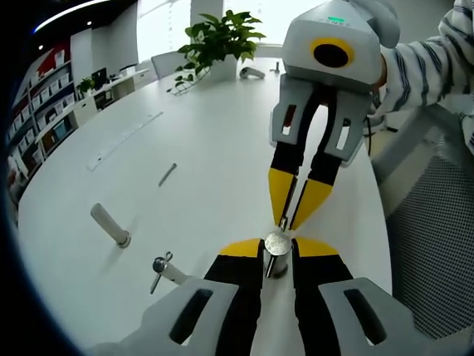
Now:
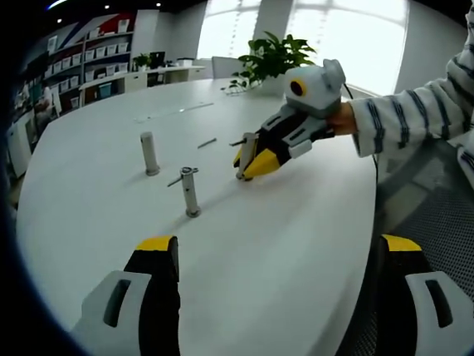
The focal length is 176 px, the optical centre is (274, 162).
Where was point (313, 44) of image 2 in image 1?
[256, 14]
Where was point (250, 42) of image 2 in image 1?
[187, 30]
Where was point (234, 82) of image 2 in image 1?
[179, 79]
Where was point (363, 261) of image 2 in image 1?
[388, 265]
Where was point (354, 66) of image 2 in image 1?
hidden
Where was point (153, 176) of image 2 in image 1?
[126, 248]
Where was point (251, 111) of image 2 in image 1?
[206, 108]
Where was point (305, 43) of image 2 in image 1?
[248, 15]
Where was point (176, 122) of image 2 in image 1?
[128, 154]
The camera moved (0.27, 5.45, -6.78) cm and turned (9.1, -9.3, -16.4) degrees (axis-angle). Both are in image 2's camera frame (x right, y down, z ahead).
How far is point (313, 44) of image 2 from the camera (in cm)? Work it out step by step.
In image 1: (256, 14)
Lens distortion: too large to triangulate
Estimated depth ≈ 218.0 cm
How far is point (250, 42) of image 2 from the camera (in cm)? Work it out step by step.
In image 1: (187, 30)
Lens distortion: too large to triangulate
Estimated depth ≈ 80.0 cm
